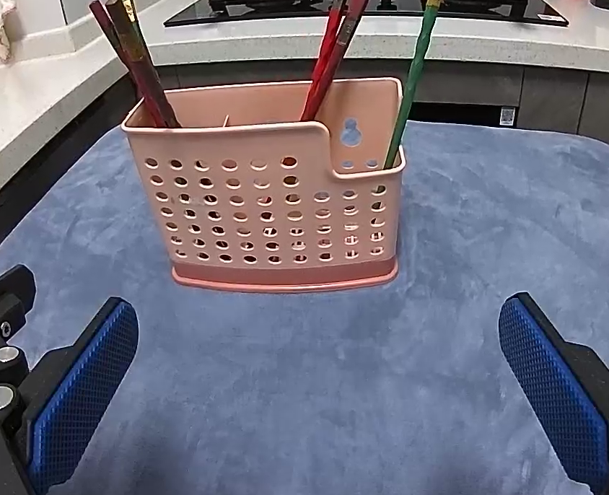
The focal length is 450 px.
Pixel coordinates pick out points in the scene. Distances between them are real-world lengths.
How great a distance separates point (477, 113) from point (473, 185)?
1.052 ft

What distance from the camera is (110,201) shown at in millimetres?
453

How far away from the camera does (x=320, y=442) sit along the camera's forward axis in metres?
0.261

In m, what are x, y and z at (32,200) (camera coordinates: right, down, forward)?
(-0.371, -0.050, 0.528)

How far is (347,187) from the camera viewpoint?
28.6cm

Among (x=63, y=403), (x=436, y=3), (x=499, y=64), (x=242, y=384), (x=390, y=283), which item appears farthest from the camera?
(x=499, y=64)

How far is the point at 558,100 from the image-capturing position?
2.063ft

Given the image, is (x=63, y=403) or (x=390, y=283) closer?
(x=63, y=403)

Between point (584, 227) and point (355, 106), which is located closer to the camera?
point (355, 106)

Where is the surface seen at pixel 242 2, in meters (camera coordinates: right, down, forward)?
(-0.131, -0.489, 0.800)

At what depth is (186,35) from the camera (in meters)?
0.694

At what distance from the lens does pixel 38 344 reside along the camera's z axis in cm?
32.0

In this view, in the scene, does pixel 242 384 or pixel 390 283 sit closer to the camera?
pixel 242 384

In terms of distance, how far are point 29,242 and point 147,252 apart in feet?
0.494

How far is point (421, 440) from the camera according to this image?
0.835 feet

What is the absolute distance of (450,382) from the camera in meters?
0.281

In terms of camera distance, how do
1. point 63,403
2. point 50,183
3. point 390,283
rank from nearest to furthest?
point 63,403, point 390,283, point 50,183

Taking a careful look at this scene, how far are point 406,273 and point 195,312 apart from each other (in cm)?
16.9

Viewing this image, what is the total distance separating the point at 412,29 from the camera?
2.011 ft

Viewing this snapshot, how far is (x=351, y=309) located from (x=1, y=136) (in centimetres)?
49.8

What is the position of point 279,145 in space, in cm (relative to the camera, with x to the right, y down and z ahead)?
(-1.5, -6.1, 26.2)

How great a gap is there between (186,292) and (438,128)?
0.349m

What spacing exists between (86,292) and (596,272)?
43.9 centimetres
